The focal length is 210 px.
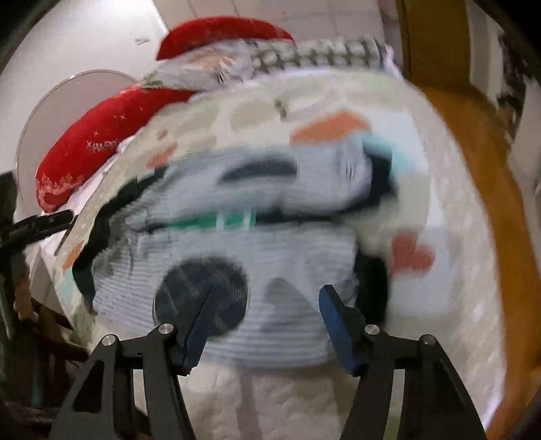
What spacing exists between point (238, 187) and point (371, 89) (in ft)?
1.023

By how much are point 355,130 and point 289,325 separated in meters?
0.228

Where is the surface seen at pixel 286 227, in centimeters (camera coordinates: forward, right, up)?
(18.1, 1.7, 0.5)

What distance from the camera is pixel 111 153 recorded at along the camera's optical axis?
2.041ft

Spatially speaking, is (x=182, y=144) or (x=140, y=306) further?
(x=182, y=144)

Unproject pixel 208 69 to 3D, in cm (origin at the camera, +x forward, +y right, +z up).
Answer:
(50.3, -19.2, 53.5)

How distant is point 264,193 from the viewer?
21.0 centimetres

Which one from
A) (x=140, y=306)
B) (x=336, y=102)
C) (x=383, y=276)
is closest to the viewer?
(x=383, y=276)

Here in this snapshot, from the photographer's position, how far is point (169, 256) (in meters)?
0.208

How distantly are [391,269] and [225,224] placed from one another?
0.511ft

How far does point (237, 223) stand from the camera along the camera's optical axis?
0.661 ft

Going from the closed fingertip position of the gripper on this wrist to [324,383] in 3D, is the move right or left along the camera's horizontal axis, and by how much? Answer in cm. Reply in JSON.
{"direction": "right", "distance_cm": 3.6}

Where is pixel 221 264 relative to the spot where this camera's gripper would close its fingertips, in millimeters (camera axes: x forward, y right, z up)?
(52, -42, 8)

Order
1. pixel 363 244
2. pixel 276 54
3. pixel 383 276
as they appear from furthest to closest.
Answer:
pixel 276 54
pixel 363 244
pixel 383 276

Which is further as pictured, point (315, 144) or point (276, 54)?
point (276, 54)

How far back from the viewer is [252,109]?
352 millimetres

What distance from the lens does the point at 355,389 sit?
98 millimetres

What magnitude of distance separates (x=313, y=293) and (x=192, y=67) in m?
0.751

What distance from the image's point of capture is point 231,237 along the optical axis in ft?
0.640

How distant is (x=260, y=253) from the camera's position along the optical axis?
0.573 feet

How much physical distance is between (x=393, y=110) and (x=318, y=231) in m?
0.236

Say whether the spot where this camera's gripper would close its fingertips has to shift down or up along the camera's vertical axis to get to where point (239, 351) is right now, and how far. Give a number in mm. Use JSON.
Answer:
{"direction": "down", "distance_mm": 50}

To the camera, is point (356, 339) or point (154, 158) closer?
point (356, 339)

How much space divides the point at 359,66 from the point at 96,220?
27.05 inches

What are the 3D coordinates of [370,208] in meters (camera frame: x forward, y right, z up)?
(0.164, 0.090, 0.021)

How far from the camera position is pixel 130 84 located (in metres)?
1.178

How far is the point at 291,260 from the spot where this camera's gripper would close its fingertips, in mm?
37
